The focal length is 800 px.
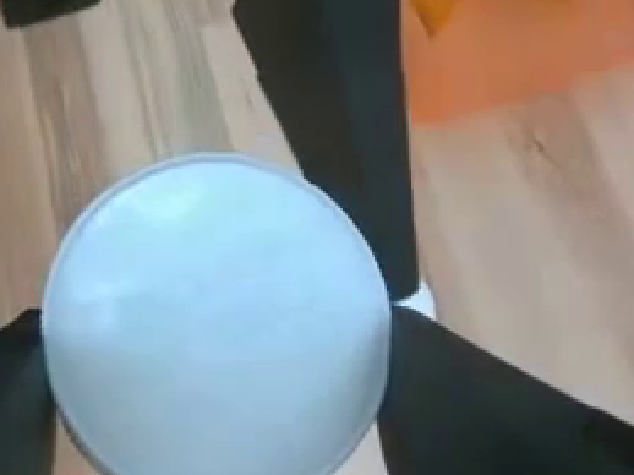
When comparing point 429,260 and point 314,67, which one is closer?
point 314,67

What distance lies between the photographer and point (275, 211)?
4.08 inches

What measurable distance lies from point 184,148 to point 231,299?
28.0 cm

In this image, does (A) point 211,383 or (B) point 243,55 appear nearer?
(A) point 211,383

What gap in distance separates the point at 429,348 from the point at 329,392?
14 millimetres

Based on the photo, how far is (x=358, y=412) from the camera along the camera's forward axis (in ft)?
0.334

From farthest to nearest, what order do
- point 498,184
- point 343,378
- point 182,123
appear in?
point 498,184, point 182,123, point 343,378

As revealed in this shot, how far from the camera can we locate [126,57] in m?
0.378

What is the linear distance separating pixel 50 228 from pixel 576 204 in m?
0.248

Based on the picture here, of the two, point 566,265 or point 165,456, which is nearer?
point 165,456

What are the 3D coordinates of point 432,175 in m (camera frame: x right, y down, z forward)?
(0.052, -0.030, 0.395)

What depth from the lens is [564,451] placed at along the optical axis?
0.071 metres

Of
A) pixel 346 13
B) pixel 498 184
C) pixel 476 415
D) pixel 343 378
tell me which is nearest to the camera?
pixel 476 415

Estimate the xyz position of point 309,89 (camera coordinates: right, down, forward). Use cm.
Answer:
(-0.2, -2.5, 13.7)

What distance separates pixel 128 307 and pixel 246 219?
0.019 m

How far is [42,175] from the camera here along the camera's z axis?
0.347 metres

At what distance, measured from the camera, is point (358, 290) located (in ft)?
0.345

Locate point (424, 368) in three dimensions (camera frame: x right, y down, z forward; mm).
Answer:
(11, 14, 91)

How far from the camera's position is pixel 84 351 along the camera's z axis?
0.303ft

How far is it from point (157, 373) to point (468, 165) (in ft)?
1.062

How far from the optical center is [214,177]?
0.102 m

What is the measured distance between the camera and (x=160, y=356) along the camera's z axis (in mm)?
95
